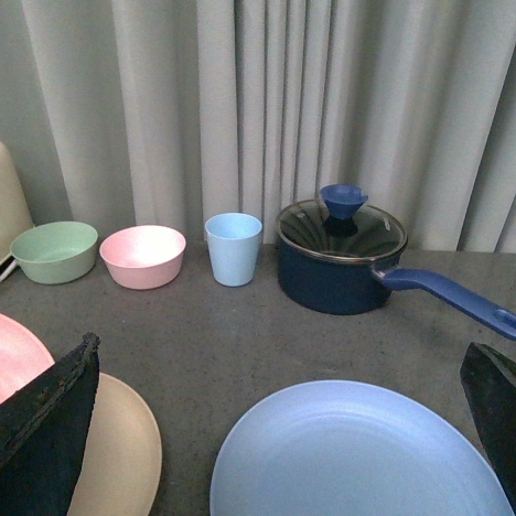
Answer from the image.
Q: Dragging the cream-beige plate located at (x=119, y=480) to the left in the image: toward the centre or away from the centre?
A: Away from the centre.
Q: To separate the long handle located at (x=484, y=311) from the gripper, is it good advice to move the long handle located at (x=484, y=311) toward the camera image's left?
A: No.
Q: To keep clear of the long handle located at (x=484, y=311), which way should the gripper head, left or right, from the camera's view?
A: Left.
